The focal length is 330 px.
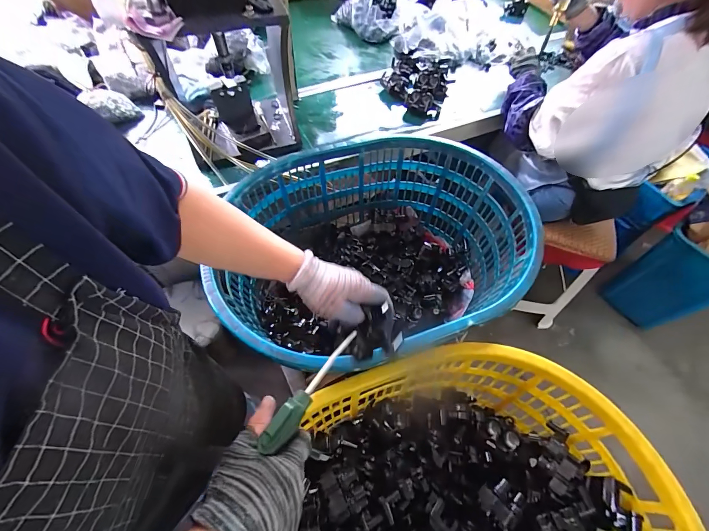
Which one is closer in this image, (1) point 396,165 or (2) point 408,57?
(1) point 396,165

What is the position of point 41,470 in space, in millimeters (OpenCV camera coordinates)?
(-154, 101, 160)

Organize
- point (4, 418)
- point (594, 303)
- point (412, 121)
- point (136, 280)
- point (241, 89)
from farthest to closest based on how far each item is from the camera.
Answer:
1. point (594, 303)
2. point (412, 121)
3. point (241, 89)
4. point (136, 280)
5. point (4, 418)

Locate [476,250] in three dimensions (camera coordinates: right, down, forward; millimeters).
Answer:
(308, -37, 821)

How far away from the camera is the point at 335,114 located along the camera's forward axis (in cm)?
93.3

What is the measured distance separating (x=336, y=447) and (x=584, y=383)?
384mm

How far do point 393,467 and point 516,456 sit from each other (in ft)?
0.685

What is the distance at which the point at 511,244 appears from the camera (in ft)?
2.253

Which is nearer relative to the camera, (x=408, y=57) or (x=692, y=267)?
(x=408, y=57)

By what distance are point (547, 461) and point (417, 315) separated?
35.6 centimetres

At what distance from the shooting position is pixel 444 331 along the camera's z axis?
51.1 centimetres

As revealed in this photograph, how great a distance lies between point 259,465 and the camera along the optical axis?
0.287 meters

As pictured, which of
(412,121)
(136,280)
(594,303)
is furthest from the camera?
(594,303)

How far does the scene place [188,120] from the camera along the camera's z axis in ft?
2.298

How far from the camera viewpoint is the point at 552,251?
106.6 centimetres

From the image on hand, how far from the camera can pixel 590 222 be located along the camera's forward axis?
1019 mm

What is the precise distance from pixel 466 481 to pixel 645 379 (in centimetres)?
123.7

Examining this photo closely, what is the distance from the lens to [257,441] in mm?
300

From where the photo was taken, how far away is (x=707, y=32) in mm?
629

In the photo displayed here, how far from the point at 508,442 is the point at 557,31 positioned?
153.5 cm

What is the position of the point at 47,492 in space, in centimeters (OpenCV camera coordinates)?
(-15.5, 11.5, 16.4)

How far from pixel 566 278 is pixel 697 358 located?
2.897ft

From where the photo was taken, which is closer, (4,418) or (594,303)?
(4,418)
